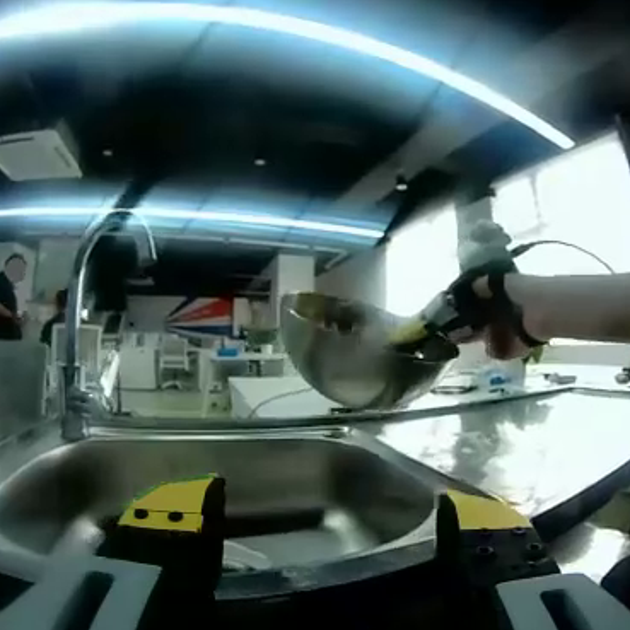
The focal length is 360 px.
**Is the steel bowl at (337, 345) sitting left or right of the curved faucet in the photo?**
Right.

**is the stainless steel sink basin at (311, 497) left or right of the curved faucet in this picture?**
Right.

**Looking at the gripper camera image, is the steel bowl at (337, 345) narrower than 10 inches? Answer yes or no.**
Yes.

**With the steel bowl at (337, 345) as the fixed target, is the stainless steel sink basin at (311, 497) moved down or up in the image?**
Up.

